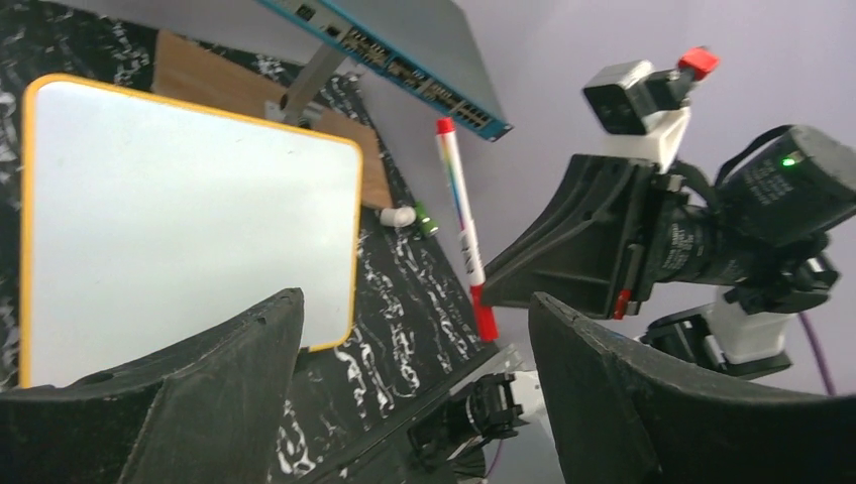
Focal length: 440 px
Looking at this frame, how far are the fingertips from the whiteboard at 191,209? About 37.1 centimeters.
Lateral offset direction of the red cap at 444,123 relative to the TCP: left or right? Right.
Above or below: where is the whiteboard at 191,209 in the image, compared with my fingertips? Above.
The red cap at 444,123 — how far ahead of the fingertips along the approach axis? About 12.3 centimeters.
